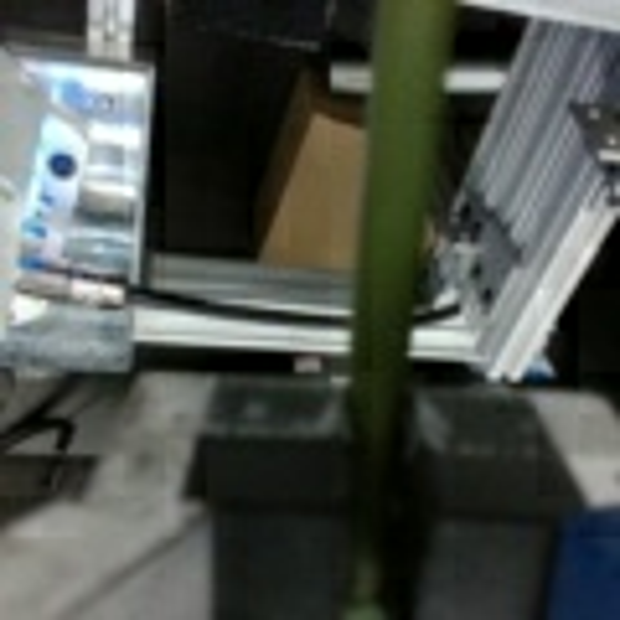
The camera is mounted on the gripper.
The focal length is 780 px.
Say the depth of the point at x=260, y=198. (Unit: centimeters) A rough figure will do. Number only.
141
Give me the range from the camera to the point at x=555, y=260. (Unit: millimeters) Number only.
478
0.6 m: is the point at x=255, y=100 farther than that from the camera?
yes
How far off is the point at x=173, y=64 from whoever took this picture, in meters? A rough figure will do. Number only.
1.37
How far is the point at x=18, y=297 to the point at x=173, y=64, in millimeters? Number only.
966
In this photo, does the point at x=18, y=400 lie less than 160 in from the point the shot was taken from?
yes
